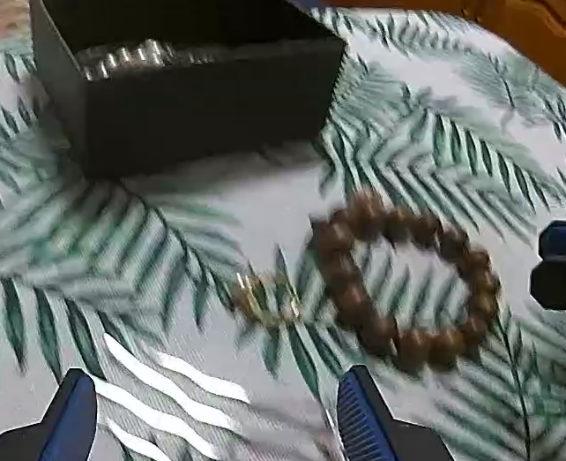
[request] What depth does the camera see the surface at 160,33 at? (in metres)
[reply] roughly 0.319 metres
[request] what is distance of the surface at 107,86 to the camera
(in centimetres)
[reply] roughly 19.5 centimetres
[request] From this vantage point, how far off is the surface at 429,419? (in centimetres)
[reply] roughly 17.9 centimetres
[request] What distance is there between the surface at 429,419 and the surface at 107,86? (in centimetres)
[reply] roughly 17.1 centimetres
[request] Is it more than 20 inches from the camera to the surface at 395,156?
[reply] no
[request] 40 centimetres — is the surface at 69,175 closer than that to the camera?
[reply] yes
